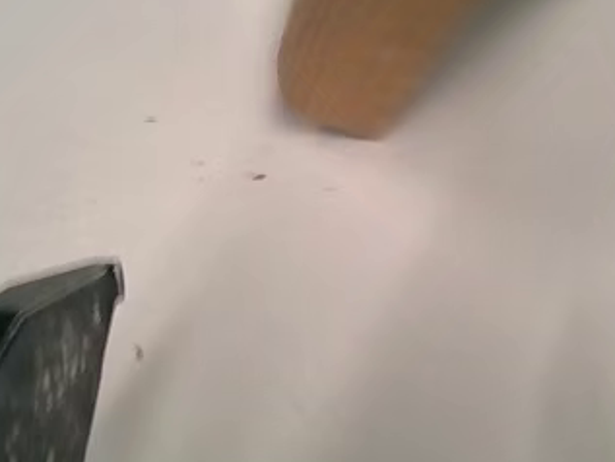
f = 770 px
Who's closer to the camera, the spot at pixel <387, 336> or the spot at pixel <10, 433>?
The spot at pixel <10, 433>.
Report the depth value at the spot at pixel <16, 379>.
~7.1cm.
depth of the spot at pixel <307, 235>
~14.8cm.
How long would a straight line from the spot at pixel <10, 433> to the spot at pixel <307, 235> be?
~8.6cm.
